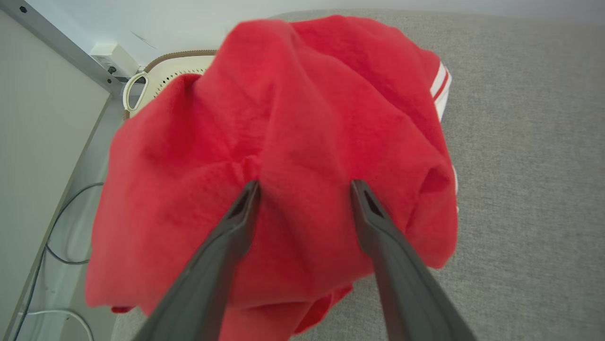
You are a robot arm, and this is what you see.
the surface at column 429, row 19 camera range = 0.313 meters.
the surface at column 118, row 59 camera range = 0.572 meters.
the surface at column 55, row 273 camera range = 0.532 meters.
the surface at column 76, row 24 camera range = 0.504 meters.
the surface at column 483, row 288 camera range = 0.130 meters.
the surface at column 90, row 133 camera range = 0.605 meters.
